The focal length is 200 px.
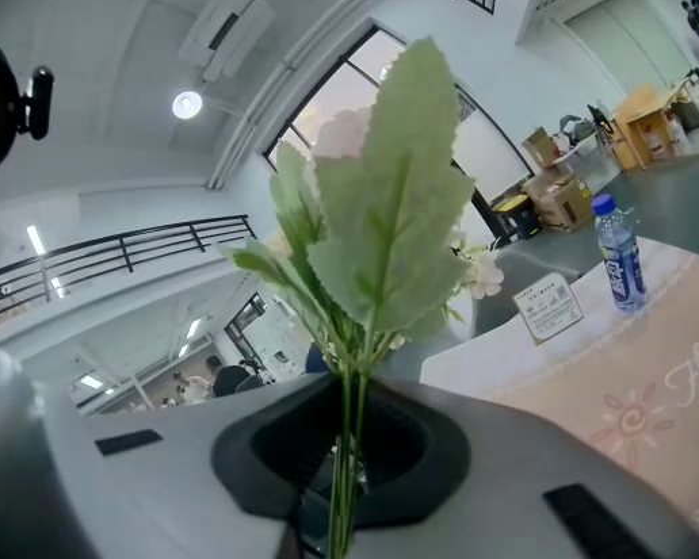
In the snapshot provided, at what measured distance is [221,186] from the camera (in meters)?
4.251

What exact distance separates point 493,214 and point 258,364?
24.604 feet

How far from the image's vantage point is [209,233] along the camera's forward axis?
3491 millimetres

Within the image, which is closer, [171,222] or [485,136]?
[485,136]

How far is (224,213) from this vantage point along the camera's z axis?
4.015 metres

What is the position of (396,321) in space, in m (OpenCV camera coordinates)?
(0.018, 0.017, 0.079)

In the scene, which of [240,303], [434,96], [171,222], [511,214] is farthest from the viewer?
[240,303]

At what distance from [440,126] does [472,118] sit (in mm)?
3889

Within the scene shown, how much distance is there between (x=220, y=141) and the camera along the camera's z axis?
3899mm

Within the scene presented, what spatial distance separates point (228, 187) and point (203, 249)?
2170 mm

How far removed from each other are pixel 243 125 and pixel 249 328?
5545mm

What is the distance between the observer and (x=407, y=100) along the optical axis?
6.7 centimetres

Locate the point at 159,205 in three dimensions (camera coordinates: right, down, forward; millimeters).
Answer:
(-3670, -1405, 2912)

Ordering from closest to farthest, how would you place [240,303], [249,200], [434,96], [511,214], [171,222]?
[434,96] < [511,214] < [171,222] < [249,200] < [240,303]

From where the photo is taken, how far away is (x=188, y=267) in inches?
107.29

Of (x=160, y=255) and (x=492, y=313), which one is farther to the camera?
(x=160, y=255)

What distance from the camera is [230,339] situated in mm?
6954

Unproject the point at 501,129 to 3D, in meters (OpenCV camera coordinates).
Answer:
(2.279, -2.192, 2.176)

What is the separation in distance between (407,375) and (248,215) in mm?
4585

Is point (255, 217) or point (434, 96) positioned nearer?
point (434, 96)

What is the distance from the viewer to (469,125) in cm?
247.1

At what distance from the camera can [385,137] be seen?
0.069 m

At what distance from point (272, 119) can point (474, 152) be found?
3.829m
